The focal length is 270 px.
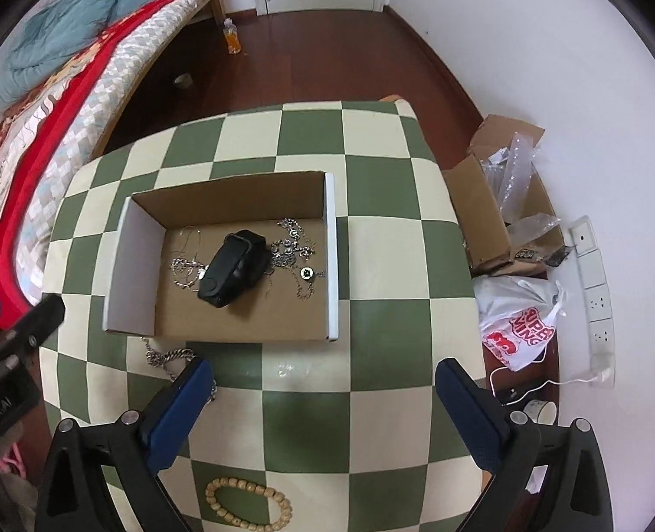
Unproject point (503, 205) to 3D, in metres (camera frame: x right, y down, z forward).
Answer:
(0.511, -0.183, 0.642)

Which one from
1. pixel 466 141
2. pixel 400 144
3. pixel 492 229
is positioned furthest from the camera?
pixel 466 141

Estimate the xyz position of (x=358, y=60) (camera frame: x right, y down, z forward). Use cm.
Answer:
(15.5, -100.2, 101.2)

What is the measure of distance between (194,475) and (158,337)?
0.14m

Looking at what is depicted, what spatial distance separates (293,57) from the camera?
3.322 ft

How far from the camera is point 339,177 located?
10.50 inches

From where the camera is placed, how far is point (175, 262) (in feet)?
0.77

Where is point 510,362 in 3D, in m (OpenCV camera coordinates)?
(0.492, 0.247, 0.557)

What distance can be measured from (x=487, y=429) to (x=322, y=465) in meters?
0.18

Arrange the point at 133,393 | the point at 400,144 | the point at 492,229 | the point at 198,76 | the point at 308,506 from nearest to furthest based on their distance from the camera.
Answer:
the point at 308,506 → the point at 133,393 → the point at 400,144 → the point at 492,229 → the point at 198,76

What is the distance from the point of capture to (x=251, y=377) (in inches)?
8.17

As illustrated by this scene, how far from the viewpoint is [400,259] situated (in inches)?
9.53

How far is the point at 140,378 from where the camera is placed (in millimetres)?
200

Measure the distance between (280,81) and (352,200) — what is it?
1023 millimetres

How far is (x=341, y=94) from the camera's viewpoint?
91.4cm

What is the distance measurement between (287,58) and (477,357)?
1406mm

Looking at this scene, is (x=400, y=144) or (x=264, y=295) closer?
(x=264, y=295)

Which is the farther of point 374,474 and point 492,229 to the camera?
point 492,229

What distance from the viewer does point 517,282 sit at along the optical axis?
53.4 centimetres

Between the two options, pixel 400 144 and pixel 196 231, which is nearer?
pixel 196 231

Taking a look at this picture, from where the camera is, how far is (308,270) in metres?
0.23

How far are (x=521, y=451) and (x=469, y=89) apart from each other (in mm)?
1257

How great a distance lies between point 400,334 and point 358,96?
3.334 feet
